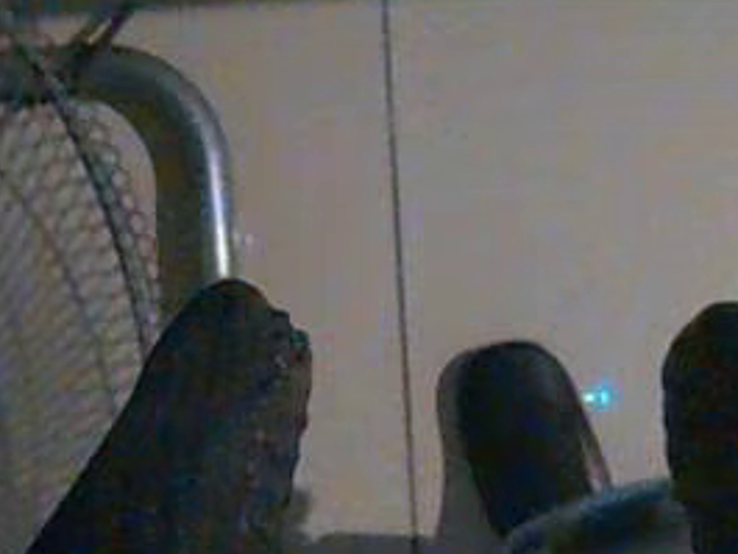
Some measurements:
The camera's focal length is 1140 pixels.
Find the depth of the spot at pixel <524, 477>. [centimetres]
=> 59.7 cm, roughly.
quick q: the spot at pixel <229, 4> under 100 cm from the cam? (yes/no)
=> yes
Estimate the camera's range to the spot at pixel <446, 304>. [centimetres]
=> That's 62.7 cm.
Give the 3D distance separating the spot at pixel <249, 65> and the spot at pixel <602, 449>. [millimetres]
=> Best guess: 288 mm.
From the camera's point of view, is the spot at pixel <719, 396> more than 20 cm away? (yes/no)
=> no
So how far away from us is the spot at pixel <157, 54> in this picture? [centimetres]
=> 63.3 cm, roughly.
